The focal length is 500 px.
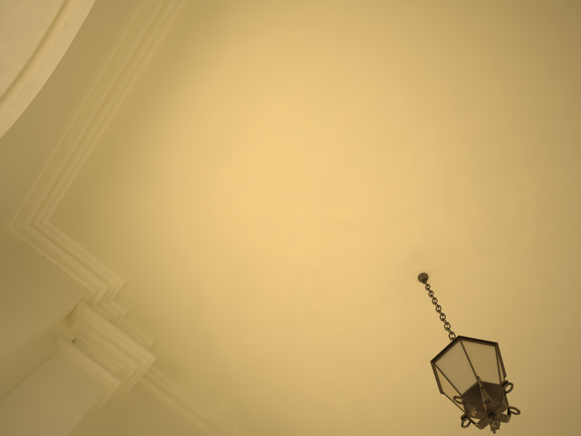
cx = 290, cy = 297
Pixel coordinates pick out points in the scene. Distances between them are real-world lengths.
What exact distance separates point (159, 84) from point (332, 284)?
254cm

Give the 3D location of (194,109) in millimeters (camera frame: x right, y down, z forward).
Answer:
(-902, -1772, 4686)

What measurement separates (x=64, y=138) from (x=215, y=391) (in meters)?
3.07

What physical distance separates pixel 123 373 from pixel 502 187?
13.6 ft

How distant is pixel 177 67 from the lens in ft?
15.0

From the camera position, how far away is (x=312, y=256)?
509 centimetres

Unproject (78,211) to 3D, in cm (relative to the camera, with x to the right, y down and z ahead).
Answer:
(-220, -89, 515)

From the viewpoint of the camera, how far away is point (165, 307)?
5.44 meters

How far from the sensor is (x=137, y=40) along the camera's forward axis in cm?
432

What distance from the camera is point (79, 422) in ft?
15.2

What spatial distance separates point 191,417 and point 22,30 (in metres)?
3.98

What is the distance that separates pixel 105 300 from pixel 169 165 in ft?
5.38

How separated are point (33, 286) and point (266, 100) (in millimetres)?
2772

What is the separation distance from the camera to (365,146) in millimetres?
4666

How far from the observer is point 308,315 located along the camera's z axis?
5.33 meters

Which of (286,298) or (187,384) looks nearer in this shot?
(286,298)

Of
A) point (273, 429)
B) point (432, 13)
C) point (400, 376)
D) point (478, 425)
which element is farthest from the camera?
point (273, 429)

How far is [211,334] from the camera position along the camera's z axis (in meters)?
5.51

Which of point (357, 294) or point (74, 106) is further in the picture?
point (357, 294)

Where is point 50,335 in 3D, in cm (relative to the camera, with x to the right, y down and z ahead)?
(-229, 36, 474)

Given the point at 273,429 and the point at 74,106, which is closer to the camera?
the point at 74,106

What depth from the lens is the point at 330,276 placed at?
5147mm

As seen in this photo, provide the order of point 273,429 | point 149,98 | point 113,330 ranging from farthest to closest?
point 273,429, point 113,330, point 149,98
